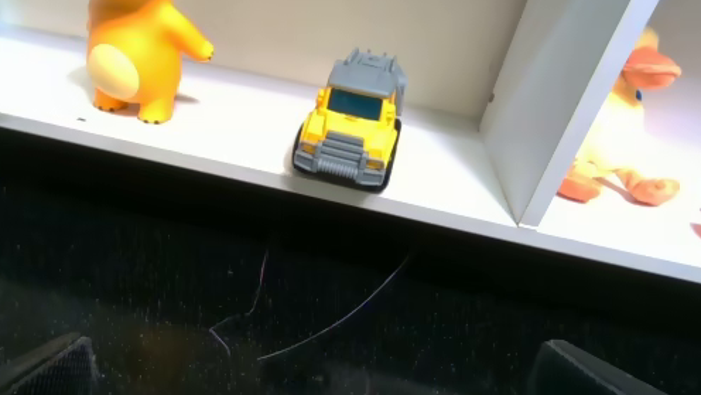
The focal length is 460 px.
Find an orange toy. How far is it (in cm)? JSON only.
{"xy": [140, 29], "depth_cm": 30.4}
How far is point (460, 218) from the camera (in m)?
0.287
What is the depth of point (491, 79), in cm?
41.7
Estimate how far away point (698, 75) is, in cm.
35.0
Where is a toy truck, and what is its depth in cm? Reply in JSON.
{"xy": [344, 150], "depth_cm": 26.3}
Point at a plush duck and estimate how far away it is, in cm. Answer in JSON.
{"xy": [611, 155], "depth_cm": 33.1}
